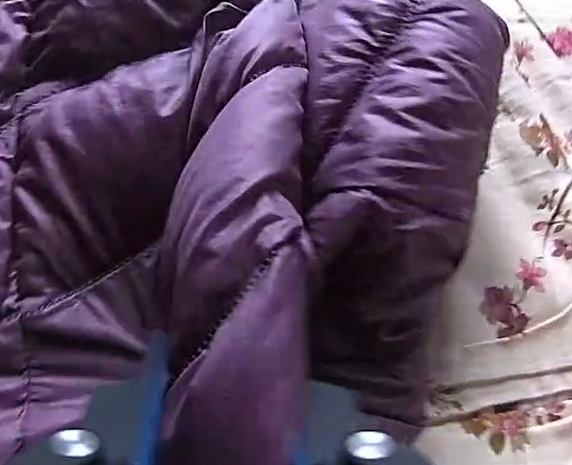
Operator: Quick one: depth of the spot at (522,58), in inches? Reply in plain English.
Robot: Measured from the camera, the spot at (522,58) is 8.8 inches away.
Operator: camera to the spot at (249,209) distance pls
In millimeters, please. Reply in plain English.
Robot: From where the picture was taken, the spot at (249,209) is about 106 millimeters away.
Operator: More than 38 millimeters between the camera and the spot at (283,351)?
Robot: yes
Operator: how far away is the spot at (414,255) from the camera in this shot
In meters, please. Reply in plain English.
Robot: The range from the camera to the spot at (414,255) is 0.117 meters.
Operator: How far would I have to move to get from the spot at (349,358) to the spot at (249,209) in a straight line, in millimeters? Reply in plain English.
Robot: The actual distance between the spot at (349,358) and the spot at (249,209) is close to 47 millimeters.
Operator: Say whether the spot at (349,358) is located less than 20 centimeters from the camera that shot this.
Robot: yes
